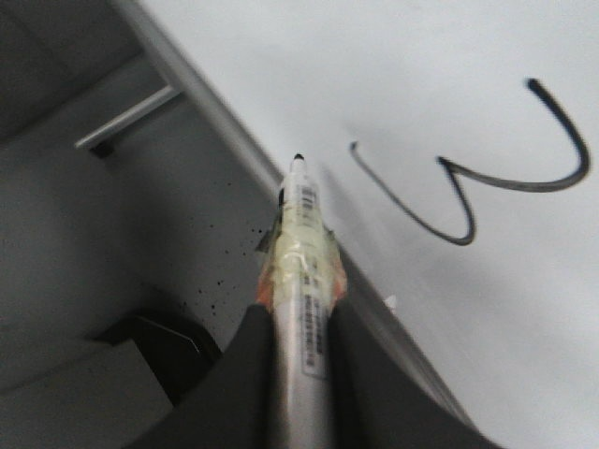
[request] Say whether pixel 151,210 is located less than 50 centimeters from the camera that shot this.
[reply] No.
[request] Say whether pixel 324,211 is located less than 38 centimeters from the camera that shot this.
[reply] Yes.
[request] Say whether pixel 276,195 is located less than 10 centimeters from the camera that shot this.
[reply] No.
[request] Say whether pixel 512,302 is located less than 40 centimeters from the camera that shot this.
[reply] Yes.
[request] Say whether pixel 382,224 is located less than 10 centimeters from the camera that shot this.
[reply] No.
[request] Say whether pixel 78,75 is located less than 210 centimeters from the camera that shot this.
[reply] Yes.
